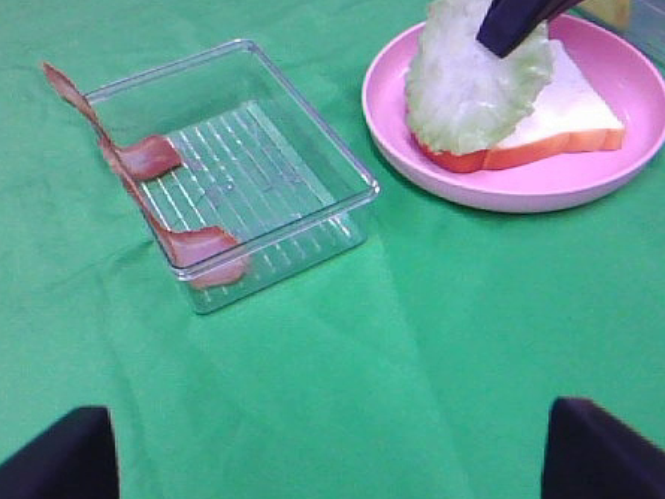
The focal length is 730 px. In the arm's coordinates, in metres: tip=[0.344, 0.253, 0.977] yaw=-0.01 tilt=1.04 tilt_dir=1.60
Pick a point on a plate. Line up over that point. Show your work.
Plate: pixel (567, 180)
Spot straight below the gripper: below the picture
Offset right in the picture ≈ 0.151 m
Offset up in the picture ≈ 0.302 m
Picture right, in the arm's axes = (cos(yaw), sin(yaw)) = (cos(-0.01), sin(-0.01)) = (1.000, -0.010)
Picture up, in the arm's axes = (-sin(yaw), cos(yaw)) = (0.010, 1.000)
Move = offset right × picture right + offset up × picture up = 0.151 × (1.000, -0.010) + 0.302 × (0.010, 1.000) = (0.154, 0.300) m
Target = tip + move = (0.344, 0.253) + (0.154, 0.300) = (0.498, 0.553) m
Length of the move = √(0.154² + 0.300²) = 0.337 m
Lined up before the move (within 0.02 m)? 0.337 ≥ 0.02, so no
